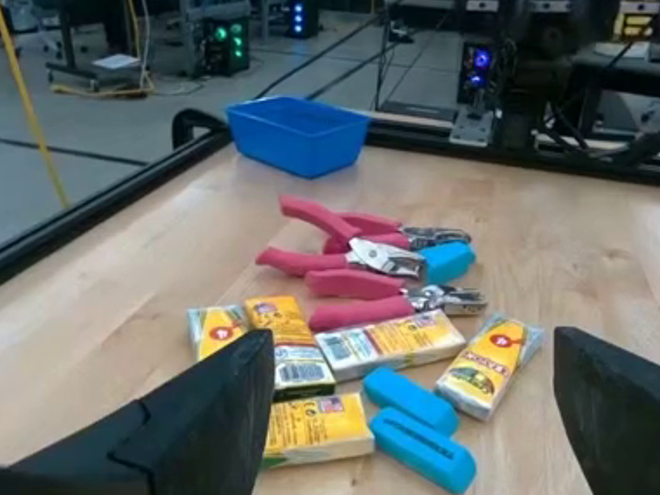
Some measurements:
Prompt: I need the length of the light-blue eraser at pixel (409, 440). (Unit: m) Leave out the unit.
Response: 0.057

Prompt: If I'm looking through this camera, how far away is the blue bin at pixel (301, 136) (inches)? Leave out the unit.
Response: 23.8

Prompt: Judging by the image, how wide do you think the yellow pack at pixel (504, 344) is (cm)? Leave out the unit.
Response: 3.3

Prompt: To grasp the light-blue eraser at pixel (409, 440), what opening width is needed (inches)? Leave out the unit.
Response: 0.9

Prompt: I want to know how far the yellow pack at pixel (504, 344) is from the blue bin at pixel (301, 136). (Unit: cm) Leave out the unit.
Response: 34.3

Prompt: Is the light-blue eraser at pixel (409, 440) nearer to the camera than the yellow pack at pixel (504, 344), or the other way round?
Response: light-blue eraser

